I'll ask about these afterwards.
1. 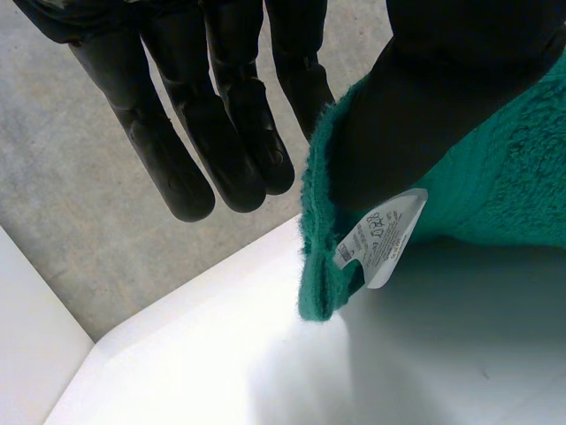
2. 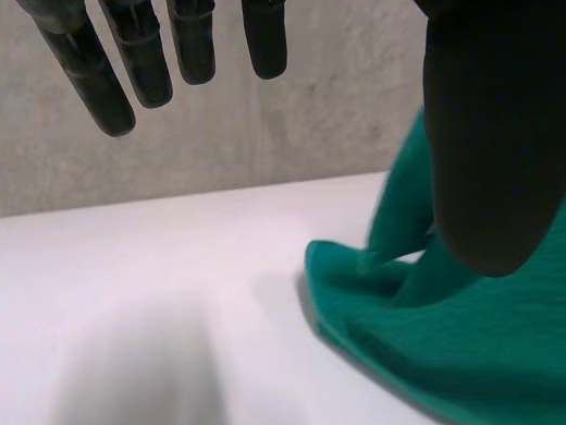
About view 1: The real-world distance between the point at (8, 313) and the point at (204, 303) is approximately 27.7 cm.
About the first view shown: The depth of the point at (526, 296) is 20.3 cm.
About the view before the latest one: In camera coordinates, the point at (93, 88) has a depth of 58.7 cm.
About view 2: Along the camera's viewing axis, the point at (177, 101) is 63.9 cm out.
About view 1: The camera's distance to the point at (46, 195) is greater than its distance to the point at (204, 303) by 9.2 cm.
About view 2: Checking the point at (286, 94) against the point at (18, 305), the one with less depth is the point at (18, 305).
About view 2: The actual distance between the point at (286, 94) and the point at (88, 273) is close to 41.5 cm.
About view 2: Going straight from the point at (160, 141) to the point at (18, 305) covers 34.8 cm.
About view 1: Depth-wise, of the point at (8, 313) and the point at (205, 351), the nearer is the point at (205, 351).
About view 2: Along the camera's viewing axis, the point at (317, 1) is 65.3 cm out.
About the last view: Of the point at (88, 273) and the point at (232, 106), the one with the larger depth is the point at (232, 106).
